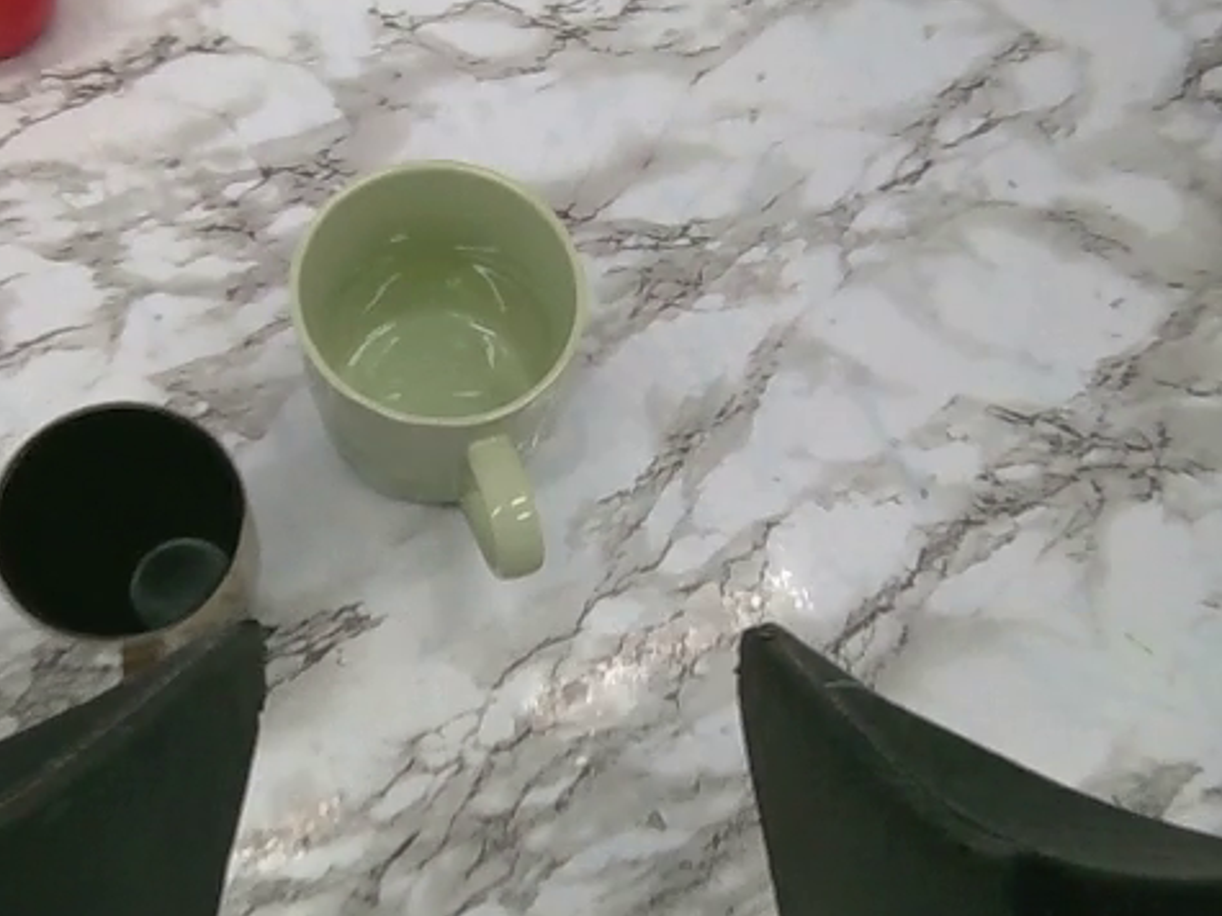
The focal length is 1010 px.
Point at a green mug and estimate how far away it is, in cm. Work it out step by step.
Pixel: (436, 279)
Opposite edges: (403, 497), (461, 162)
Apparent size = sqrt((461 - 403)**2 + (497 - 162)**2) = 340 px
Real size ~ 11.2 cm
Distance = focal length * real size / apparent size = 1010 * 11.2 / 340 = 33.3 cm
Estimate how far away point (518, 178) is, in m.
0.41
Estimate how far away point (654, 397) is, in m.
0.39
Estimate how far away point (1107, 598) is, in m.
0.39
